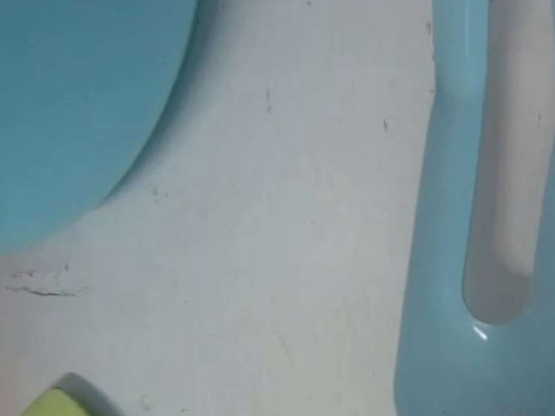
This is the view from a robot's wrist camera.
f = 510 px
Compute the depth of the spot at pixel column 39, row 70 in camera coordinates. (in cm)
14.0 cm, roughly.

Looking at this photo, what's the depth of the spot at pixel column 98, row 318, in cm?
18.7 cm.

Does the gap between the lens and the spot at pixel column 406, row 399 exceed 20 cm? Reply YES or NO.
NO

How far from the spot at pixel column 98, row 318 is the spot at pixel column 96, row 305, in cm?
Looks like 0.4 cm.

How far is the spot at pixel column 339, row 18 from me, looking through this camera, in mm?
It's roughly 138 mm from the lens.

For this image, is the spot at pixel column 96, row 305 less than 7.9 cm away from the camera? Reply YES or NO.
NO

